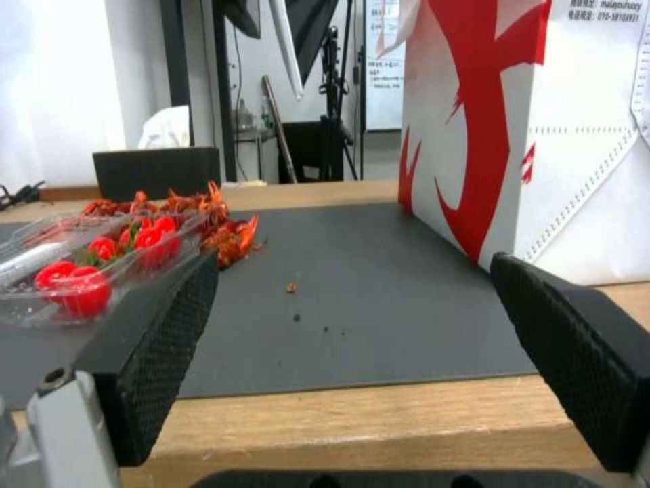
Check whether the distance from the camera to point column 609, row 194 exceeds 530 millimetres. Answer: nope
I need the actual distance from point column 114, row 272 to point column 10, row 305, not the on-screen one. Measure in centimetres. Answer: About 7.3 centimetres apart.
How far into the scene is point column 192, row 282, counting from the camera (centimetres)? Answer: That's 10.0 centimetres.
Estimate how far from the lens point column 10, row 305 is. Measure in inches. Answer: Somewhere near 9.7 inches.
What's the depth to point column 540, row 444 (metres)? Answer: Around 0.150 metres.
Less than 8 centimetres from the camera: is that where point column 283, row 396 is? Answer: nope
